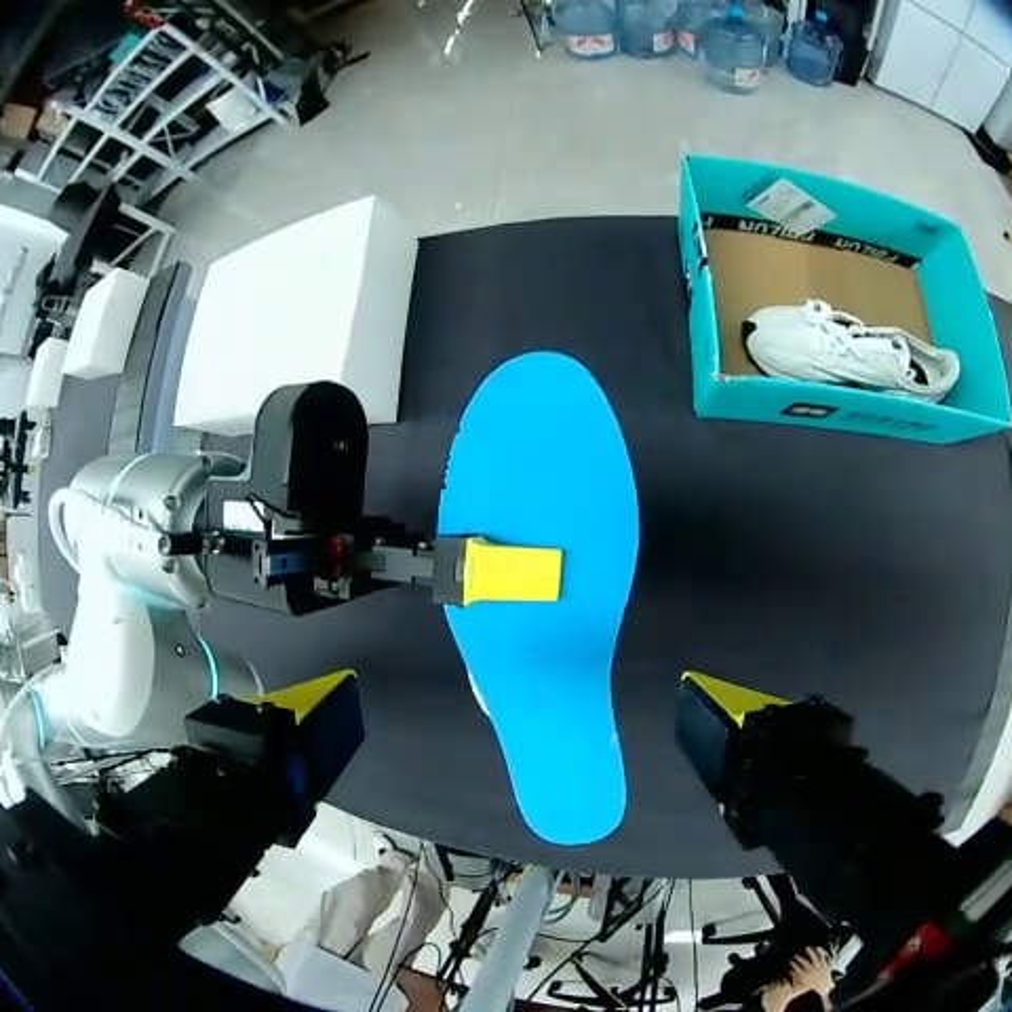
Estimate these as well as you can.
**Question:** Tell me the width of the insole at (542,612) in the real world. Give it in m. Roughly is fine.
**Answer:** It's about 0.08 m across.

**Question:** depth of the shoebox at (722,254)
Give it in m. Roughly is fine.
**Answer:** It's about 0.47 m away.

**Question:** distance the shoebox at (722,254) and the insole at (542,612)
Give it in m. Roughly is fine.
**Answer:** About 0.56 m, straight-line.

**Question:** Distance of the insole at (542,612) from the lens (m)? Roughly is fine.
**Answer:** 0.18 m.

